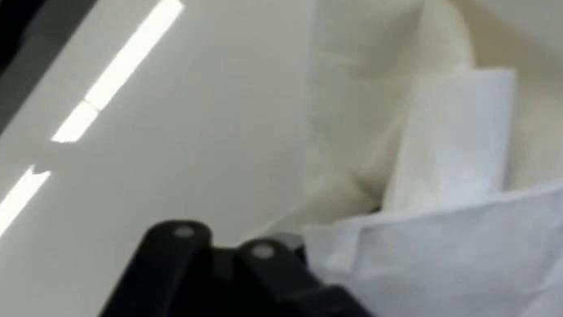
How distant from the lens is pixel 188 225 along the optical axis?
0.13 meters

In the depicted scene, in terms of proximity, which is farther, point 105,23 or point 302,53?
point 105,23

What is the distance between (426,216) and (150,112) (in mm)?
124

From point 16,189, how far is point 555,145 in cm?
20.8

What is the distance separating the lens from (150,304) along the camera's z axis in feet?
0.35

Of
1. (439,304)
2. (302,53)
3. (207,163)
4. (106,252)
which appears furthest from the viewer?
(106,252)

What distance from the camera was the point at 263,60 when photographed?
0.19m

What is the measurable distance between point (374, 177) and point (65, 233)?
0.492ft

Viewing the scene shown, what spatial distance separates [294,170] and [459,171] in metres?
0.08

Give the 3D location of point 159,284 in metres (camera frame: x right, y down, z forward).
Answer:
(-0.022, 0.023, 0.112)

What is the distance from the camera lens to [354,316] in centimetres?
9.2

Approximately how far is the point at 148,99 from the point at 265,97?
0.153ft

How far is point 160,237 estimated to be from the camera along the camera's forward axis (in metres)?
0.13

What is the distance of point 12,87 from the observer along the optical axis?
0.30 m

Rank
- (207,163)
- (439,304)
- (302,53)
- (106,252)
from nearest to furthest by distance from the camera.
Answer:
(439,304) → (302,53) → (207,163) → (106,252)

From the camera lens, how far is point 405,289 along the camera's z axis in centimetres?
11.4

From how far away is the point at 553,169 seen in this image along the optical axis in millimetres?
127

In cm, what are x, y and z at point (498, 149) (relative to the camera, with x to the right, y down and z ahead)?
(4.6, -0.2, 12.5)

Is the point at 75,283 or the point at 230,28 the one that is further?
the point at 75,283

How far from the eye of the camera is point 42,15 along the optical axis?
28.1 centimetres

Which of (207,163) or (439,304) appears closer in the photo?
(439,304)

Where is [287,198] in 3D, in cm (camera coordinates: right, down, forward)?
(0.2, 1.3, 19.5)
